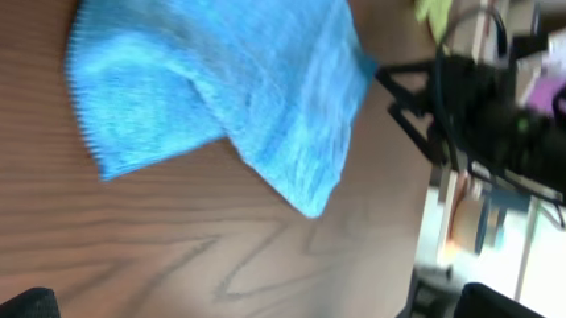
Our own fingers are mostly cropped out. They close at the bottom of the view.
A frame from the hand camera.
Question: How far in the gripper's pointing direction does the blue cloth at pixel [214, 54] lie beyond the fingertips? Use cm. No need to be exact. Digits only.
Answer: 20

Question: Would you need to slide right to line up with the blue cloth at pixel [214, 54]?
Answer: no

